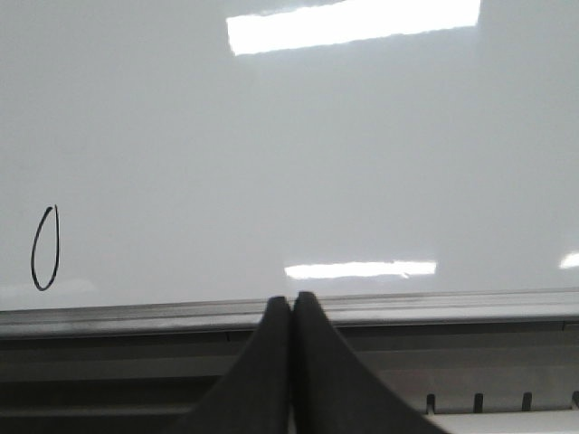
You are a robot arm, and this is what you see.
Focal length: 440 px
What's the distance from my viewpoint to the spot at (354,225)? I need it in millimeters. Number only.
322

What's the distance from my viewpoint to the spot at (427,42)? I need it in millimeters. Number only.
320

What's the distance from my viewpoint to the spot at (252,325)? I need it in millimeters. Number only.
318

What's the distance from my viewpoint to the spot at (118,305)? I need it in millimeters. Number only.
335

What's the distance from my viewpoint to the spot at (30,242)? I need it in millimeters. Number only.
351

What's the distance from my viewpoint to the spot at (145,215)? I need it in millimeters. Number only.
342

